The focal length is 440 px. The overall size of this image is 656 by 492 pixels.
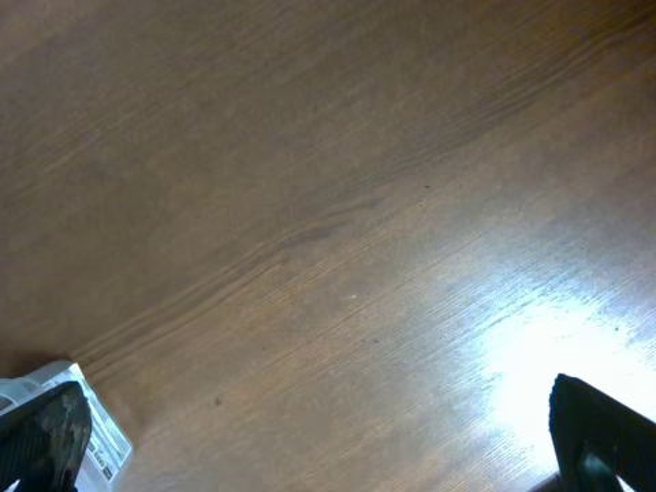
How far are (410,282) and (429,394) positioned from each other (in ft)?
0.348

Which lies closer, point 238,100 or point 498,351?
point 238,100

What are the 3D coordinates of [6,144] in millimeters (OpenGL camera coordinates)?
(-281, 89, -367)

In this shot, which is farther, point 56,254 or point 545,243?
point 545,243

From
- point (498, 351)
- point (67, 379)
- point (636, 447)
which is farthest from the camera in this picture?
point (498, 351)

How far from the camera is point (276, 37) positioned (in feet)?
1.271

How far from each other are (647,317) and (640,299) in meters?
0.018

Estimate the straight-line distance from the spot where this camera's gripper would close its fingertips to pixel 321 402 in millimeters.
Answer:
329

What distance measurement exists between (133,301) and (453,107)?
1.099 feet

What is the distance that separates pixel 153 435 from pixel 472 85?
16.83 inches

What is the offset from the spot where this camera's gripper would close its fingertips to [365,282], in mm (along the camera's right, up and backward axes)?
(39, 2, -310)

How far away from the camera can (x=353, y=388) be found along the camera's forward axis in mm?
408

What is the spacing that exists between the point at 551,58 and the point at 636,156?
4.78 inches

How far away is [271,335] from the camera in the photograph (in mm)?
397

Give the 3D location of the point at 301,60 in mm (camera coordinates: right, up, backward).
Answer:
(-24, 164, -390)

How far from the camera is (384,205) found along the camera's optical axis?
1.323ft

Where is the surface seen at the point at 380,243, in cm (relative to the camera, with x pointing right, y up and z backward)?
(4.7, 0.2, -40.4)

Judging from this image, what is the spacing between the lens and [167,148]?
0.381 metres

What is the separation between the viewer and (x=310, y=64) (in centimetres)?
39.1

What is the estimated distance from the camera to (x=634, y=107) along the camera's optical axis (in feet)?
1.392

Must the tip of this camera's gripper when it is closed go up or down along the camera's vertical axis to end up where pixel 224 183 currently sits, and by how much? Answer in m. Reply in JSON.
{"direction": "up", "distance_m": 0.089}

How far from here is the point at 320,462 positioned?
40.8 cm

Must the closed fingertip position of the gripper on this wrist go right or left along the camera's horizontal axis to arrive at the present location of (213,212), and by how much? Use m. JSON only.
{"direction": "left", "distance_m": 0.095}

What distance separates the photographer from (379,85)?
39.8cm

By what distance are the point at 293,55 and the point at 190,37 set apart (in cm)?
9.1

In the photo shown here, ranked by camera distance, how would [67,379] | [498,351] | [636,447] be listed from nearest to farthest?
[636,447] → [67,379] → [498,351]
